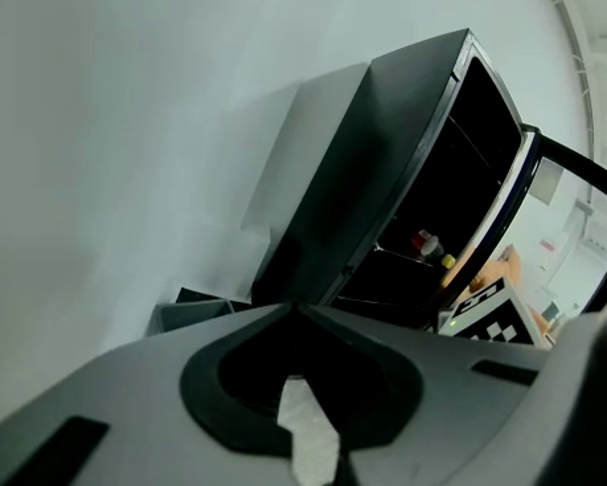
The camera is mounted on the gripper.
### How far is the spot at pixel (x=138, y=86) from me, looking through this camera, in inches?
Estimated at 3.6 in.

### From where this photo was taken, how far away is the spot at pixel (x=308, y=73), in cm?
Its depth is about 45.2 cm.

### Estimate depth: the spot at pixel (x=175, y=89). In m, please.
0.146 m or so.

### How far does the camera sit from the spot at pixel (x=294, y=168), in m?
0.611 m from the camera.

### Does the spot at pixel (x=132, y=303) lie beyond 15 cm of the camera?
yes

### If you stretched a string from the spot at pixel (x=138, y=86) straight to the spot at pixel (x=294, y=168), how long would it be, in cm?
Best guess: 54.2 cm.

